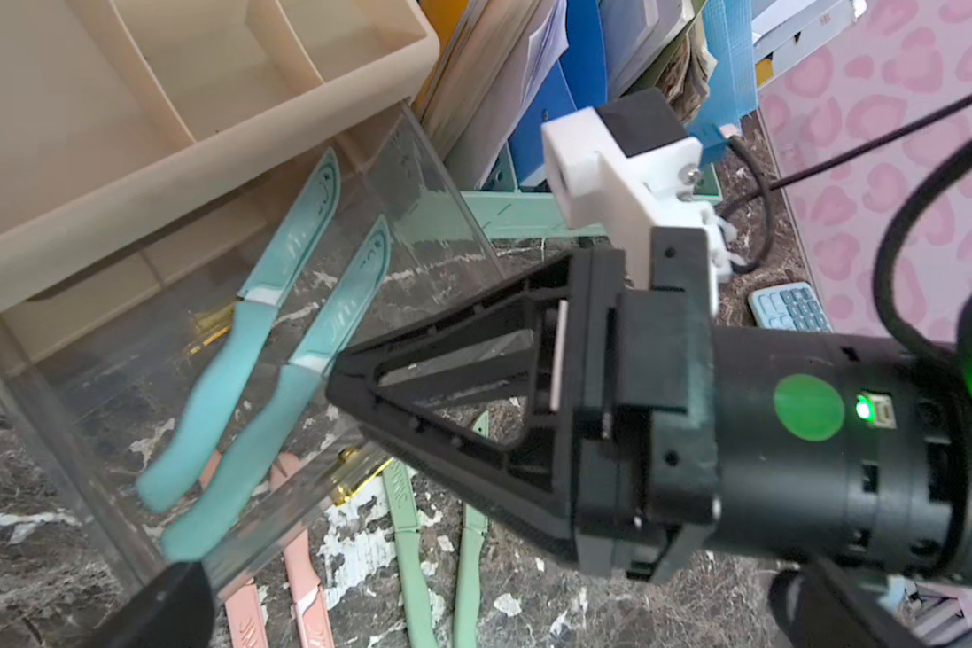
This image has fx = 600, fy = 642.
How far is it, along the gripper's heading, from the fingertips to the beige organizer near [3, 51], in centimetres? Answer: about 14.5 cm
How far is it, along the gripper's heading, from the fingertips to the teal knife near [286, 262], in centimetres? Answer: about 18.8 cm
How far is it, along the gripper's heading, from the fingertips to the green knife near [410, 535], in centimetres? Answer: about 24.0 cm
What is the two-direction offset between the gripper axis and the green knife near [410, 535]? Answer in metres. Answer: 0.065 m left, 0.280 m down
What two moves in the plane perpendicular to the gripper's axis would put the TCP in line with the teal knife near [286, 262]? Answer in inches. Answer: 4.0 in left, 1.7 in down
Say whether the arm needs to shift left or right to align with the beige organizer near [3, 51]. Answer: left
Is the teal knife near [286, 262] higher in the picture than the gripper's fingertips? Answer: yes
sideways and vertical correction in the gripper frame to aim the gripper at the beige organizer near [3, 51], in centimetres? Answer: 16.6 cm left, 5.5 cm up
